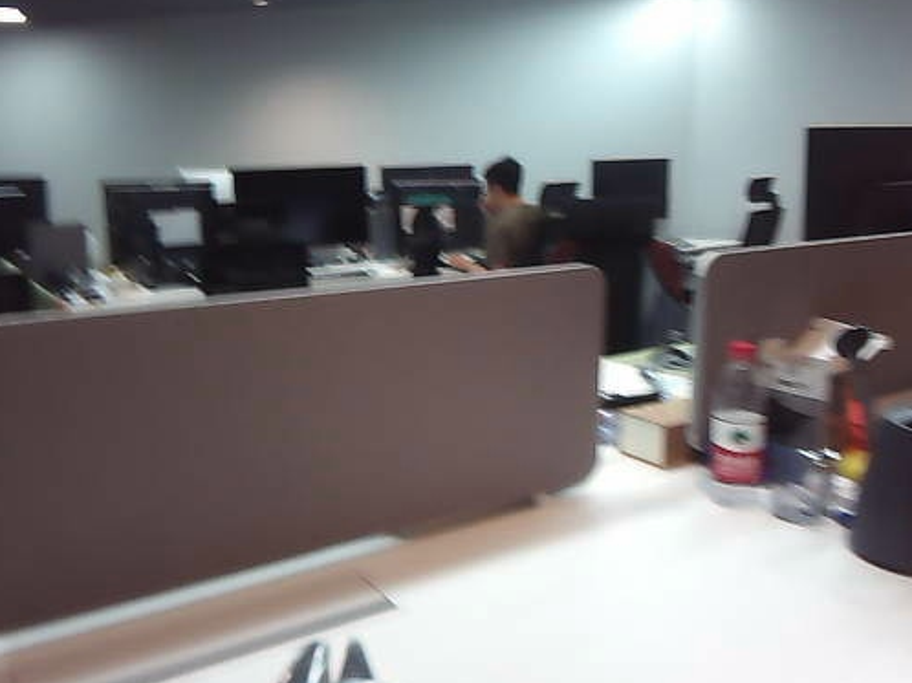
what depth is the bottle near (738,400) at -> About 46.4 in.
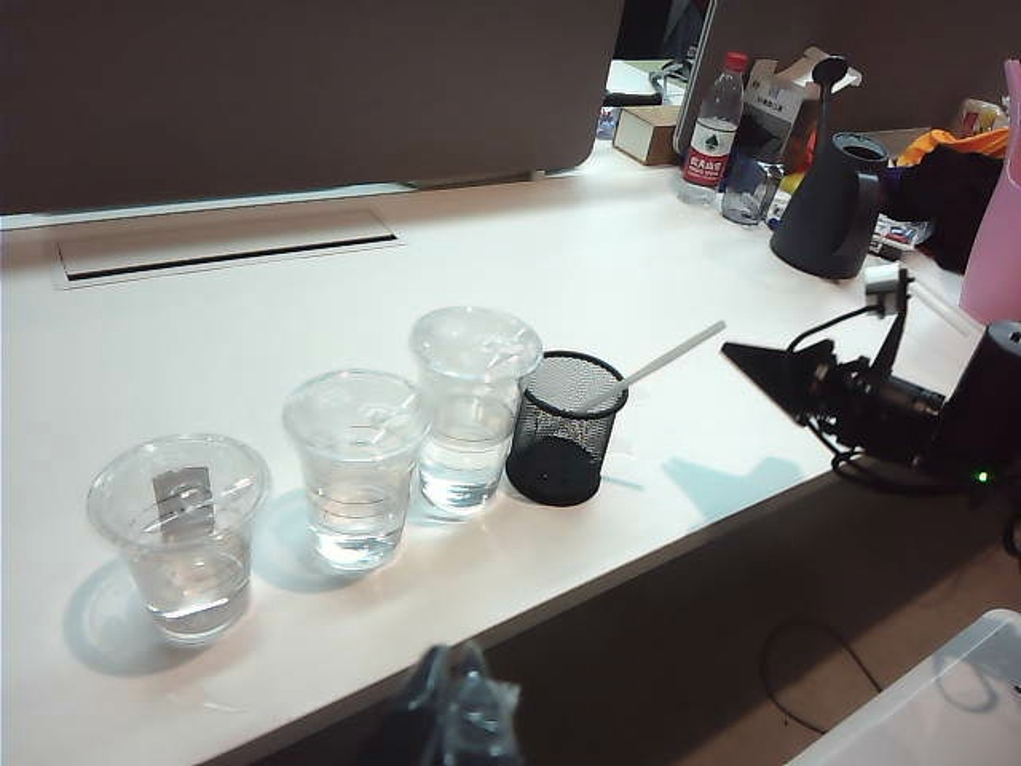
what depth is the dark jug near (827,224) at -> About 40.5 in.
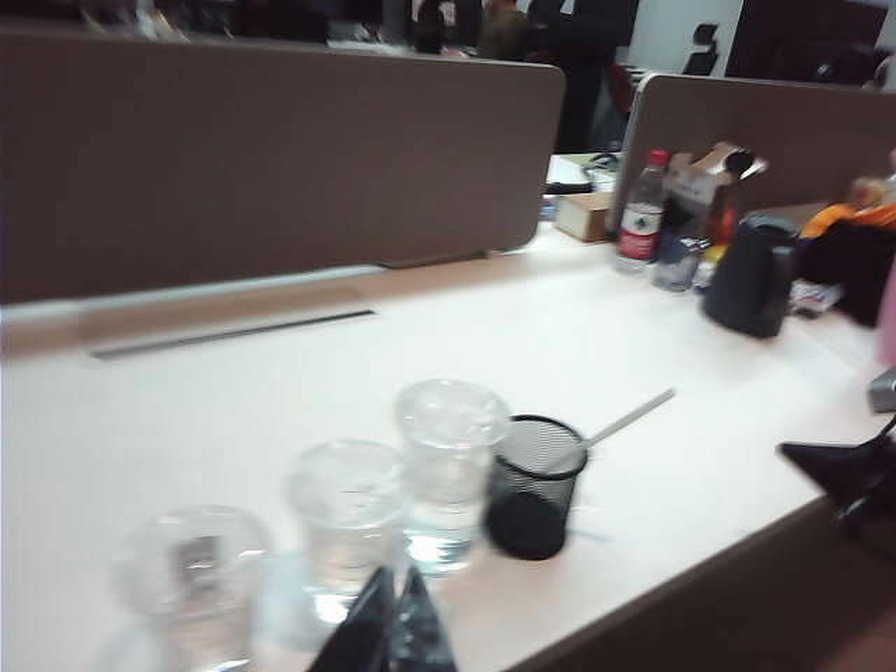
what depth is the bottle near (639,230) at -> About 47.3 in.
